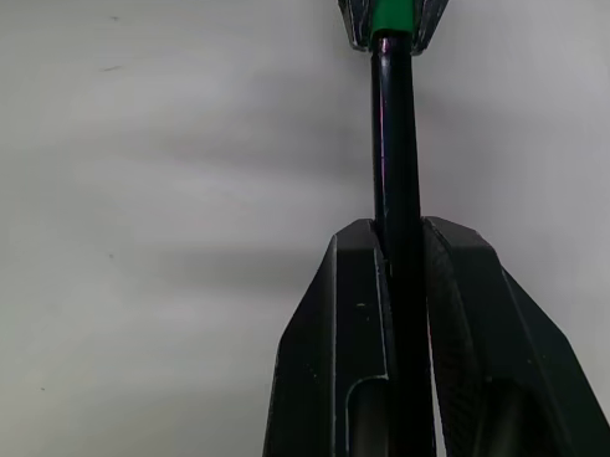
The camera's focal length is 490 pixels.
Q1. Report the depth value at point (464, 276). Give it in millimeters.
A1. Estimated at 69mm.

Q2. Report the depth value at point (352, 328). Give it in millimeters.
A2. Estimated at 64mm.

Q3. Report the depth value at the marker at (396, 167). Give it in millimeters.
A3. Estimated at 94mm.

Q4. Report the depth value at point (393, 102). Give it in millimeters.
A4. Estimated at 97mm.

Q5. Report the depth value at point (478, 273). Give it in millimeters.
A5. Estimated at 70mm.

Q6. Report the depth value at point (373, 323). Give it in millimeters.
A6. Estimated at 65mm.

